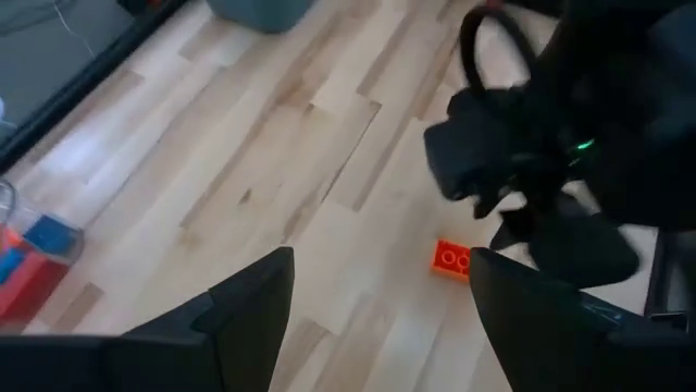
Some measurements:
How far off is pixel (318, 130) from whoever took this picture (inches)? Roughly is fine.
That's 18 in.
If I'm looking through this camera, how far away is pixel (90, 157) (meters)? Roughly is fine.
The camera is 0.44 m from pixel (90, 157).
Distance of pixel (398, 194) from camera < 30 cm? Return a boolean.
false
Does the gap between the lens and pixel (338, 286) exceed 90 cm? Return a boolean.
false
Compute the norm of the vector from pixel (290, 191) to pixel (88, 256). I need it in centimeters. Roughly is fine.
24 cm or so.
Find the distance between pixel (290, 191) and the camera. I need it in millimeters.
About 426 mm.
